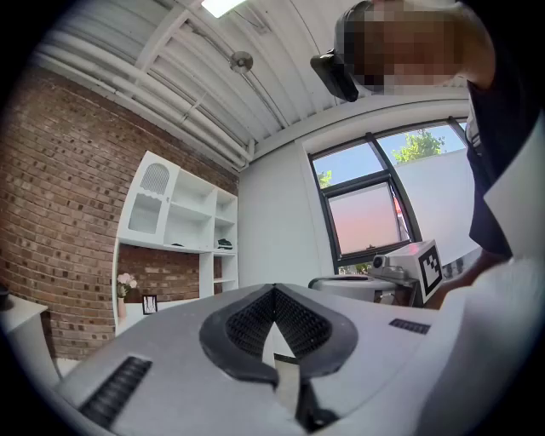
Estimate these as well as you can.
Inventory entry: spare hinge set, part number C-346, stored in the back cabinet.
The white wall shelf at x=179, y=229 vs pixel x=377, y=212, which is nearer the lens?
The white wall shelf at x=179, y=229.
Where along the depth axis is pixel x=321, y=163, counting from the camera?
6 feet.
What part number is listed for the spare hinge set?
The spare hinge set has part number C-346.
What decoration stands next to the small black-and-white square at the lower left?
Pale pink flowers
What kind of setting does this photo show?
An indoor room with a brick wall
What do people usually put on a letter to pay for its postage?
A stamp
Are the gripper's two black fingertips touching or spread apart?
Touching, so it is closed
